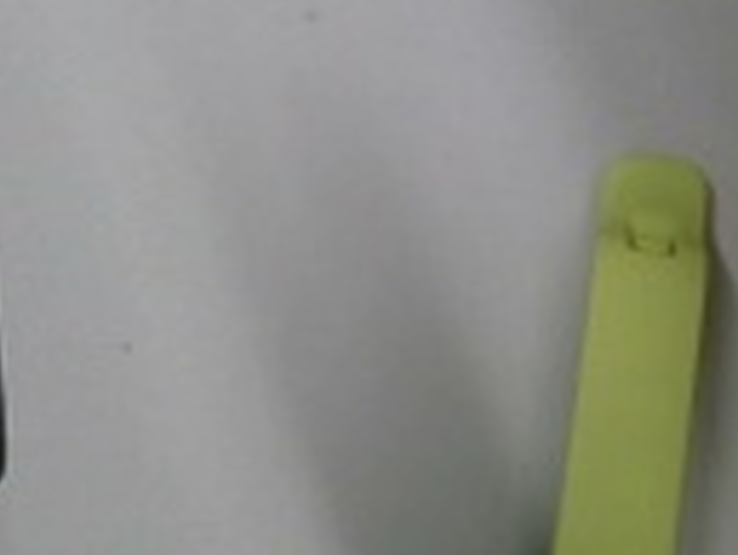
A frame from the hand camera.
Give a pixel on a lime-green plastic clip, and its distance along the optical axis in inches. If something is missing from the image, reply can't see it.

(626, 460), 5 in

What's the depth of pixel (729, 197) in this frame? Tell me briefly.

Depth: 6 in.

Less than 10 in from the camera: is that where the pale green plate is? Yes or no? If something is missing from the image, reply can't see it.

can't see it

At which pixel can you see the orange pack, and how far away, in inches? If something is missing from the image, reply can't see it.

can't see it

